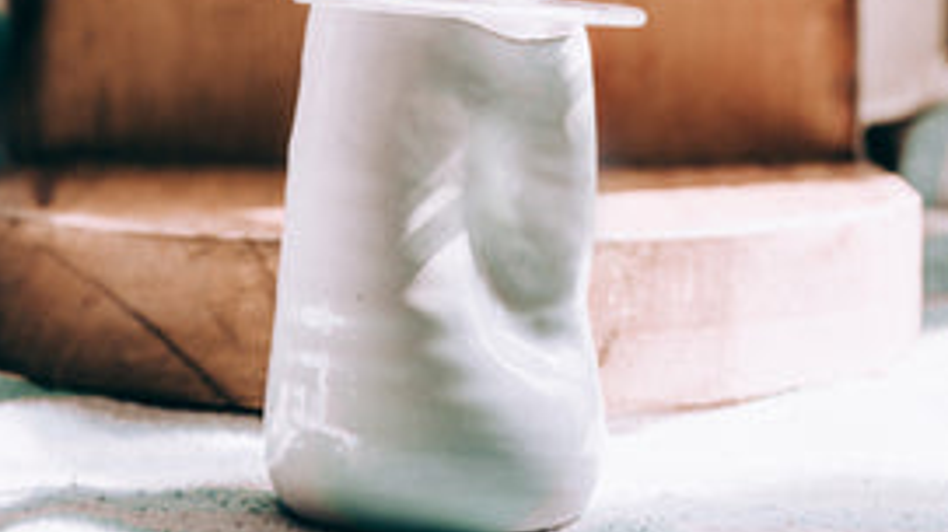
1. Work out how far the white ceramic vase at 435,278 is from the camera's viewpoint. Report lengths in centimetres. Return JSON.
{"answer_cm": 71.5}
2. How far away does the wooden block at 648,278 sit from the point where this was shot, in centimetres? Return JSON.
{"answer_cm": 84.4}
3. Can you estimate how long the white ceramic vase at 435,278 is, in centimetres? Return JSON.
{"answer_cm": 14.5}
4. Give me the width of the white ceramic vase at 435,278, please. Report lengths in centimetres. Return JSON.
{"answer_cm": 8.5}
